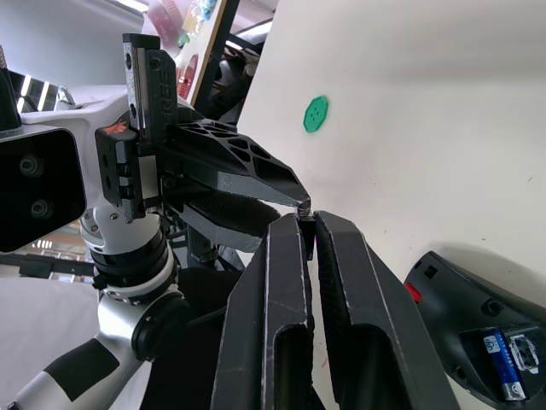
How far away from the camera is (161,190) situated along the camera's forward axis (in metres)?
0.144

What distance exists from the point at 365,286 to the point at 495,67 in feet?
0.759

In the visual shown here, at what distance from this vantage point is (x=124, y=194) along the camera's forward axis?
0.470ft

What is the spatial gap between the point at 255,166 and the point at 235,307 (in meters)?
0.066

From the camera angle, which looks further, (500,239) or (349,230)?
(500,239)

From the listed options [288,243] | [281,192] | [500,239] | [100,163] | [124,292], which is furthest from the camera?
[124,292]

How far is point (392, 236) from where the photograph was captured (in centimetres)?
26.3

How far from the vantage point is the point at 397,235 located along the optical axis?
0.259 metres

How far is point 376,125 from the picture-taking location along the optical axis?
0.307 meters

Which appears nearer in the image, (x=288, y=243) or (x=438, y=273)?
(x=288, y=243)

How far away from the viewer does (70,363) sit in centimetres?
30.3

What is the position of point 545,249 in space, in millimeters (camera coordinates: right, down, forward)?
(146, 25, 176)

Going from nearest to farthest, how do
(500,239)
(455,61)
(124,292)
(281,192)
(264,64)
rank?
(281,192) < (500,239) < (455,61) < (124,292) < (264,64)

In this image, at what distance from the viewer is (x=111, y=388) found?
1.030 feet

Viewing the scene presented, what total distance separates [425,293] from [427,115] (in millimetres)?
138

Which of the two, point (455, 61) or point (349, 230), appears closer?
point (349, 230)

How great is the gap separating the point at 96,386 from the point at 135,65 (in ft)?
0.975

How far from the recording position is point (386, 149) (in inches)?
11.38

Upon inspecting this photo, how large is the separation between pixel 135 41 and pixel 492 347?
8.64 inches

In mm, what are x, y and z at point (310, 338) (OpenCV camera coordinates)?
(7, 25, 60)

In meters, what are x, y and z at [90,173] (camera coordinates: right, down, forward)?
(-0.090, -0.014, 0.167)

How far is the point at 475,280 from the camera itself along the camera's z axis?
0.182 metres

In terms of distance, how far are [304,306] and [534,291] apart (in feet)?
0.590
